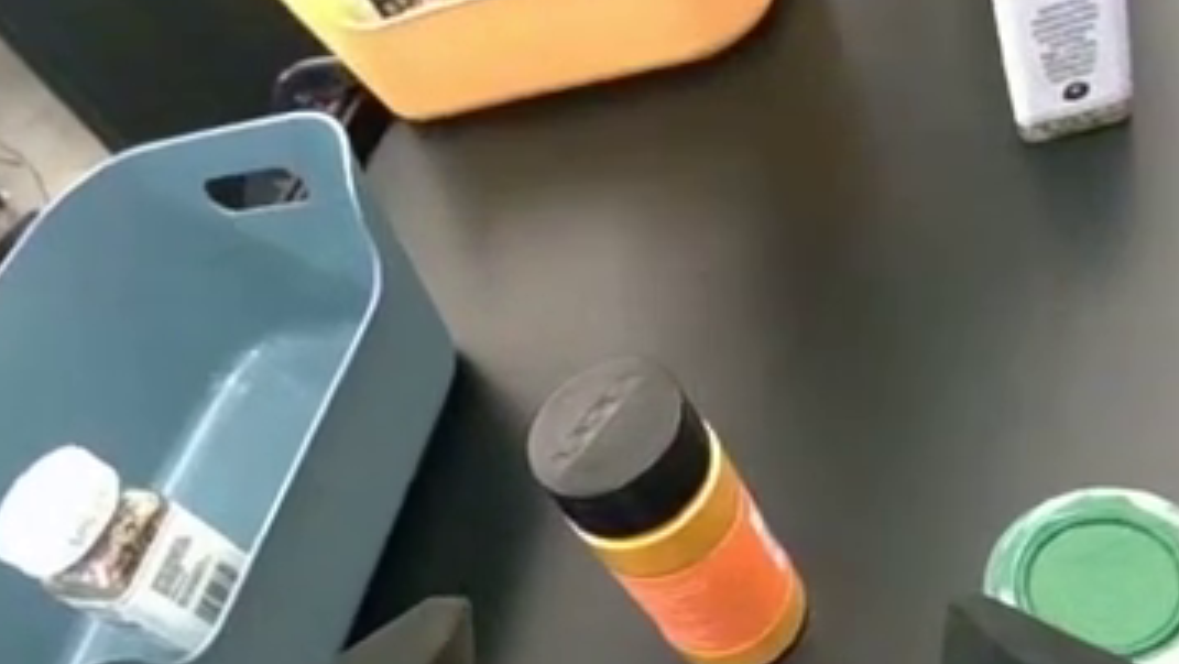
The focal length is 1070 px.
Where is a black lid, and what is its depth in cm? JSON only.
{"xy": [622, 457], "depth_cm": 27.0}
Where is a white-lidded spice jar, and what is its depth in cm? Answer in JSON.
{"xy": [130, 559], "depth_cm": 37.6}
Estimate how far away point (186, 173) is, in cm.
47.8
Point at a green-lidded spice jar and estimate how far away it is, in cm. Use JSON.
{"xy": [1107, 563], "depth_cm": 20.7}
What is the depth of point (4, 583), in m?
0.462
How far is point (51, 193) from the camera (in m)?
3.090
